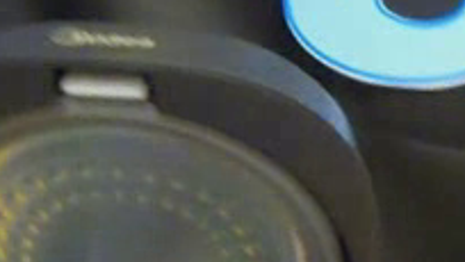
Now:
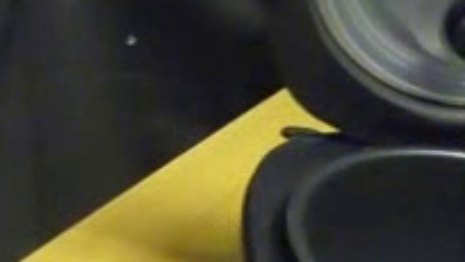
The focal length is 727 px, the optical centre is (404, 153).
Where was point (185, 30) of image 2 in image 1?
hidden
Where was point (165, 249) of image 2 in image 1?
out of view
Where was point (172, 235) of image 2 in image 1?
out of view
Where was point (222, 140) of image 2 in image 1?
out of view
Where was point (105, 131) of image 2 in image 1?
out of view
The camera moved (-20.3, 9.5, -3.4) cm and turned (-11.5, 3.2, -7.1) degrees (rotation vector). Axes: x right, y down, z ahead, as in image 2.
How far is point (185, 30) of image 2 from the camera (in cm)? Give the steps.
Match in image 1: hidden, so can't triangulate
Depth: about 87.0 cm
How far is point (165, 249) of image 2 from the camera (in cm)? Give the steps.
Match in image 1: out of view, so can't triangulate
Depth: about 50.3 cm
